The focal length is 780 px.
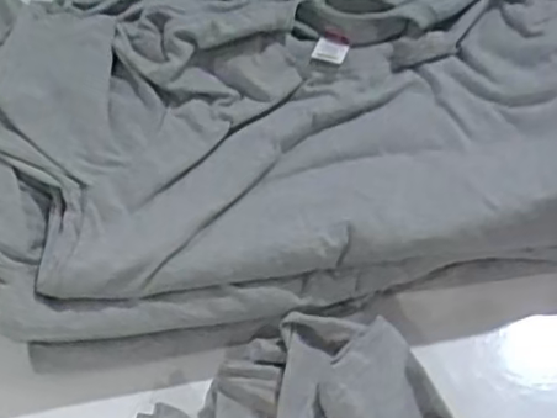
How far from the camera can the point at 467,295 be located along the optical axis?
2.273ft

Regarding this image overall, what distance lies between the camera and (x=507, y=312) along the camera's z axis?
694mm

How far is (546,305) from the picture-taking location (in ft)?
2.279

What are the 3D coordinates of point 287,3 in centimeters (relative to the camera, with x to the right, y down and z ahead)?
(0.8, -19.6, 76.2)

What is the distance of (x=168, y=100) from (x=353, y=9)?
19.4 centimetres

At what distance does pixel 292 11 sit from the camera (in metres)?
0.763

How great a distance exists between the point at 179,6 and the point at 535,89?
0.334 meters

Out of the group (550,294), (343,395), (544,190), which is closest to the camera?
(343,395)

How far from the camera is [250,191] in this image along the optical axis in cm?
68.4

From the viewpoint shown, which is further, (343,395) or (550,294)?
(550,294)

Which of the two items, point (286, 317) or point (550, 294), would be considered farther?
point (550, 294)

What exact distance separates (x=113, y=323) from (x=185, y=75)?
0.793 feet

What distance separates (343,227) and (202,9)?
262mm

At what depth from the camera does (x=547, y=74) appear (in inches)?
27.33

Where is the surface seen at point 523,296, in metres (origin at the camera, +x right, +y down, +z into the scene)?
(0.217, 0.078, 0.695)

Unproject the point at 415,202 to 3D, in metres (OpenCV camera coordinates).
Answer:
(0.113, -0.005, 0.651)

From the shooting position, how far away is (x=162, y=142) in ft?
2.319

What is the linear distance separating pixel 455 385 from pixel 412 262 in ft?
0.372

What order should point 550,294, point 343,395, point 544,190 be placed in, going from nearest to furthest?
1. point 343,395
2. point 544,190
3. point 550,294

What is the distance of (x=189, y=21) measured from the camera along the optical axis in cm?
74.0

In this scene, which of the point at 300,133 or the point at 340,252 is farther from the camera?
the point at 300,133

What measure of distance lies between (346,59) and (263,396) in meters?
0.324

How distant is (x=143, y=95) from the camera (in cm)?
72.4
